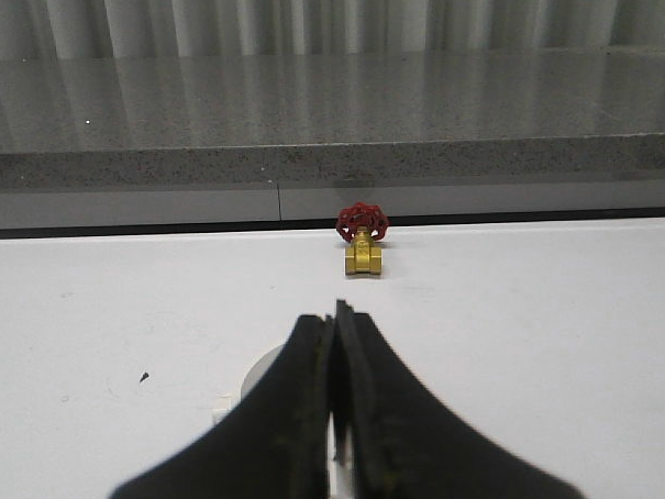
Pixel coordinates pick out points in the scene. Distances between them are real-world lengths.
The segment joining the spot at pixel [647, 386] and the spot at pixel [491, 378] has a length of 102 mm.
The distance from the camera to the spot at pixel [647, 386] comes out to 373 mm.
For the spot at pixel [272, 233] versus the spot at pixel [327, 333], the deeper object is the spot at pixel [272, 233].
